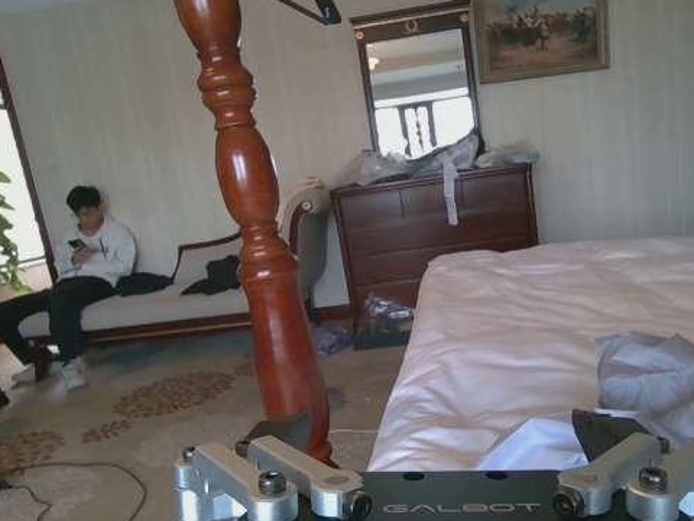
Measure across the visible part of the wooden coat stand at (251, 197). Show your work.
Actual span ≈ 7.3 cm
Edges: (226, 203), (278, 191)
Span in pixels = sqrt((278 - 226)^2 + (203 - 191)^2) = 53 px
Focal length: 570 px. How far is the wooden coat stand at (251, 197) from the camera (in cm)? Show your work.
Distance from the camera = focal length * actual span / span in pixels = 570 * 7.3 / 53 = 78.5 cm
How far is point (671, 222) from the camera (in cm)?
375.9
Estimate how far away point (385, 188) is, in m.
3.336
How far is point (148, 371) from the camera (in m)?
3.322
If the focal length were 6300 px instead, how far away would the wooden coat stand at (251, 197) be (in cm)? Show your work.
Distance from the camera = focal length * actual span / span in pixels = 6300 * 7.3 / 53 = 867.7 cm
